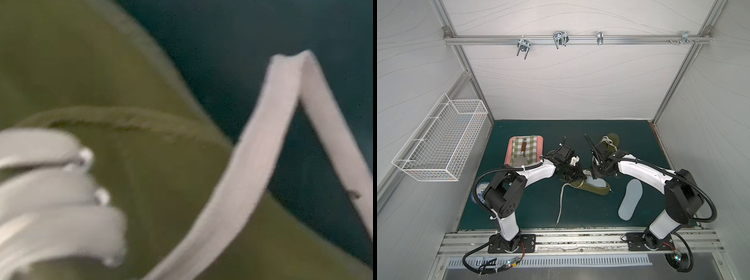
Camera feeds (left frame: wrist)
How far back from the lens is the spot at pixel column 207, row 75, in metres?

Approximately 0.170 metres.

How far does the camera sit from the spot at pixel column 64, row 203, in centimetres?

It's about 9.8 centimetres away.

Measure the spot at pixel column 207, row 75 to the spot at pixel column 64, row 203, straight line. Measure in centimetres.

Approximately 8.9 centimetres.

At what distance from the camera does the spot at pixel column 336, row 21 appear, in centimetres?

It's about 14.7 centimetres away.

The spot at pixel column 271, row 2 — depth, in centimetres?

Looks like 15.5 centimetres.

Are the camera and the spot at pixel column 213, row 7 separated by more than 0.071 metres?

Yep

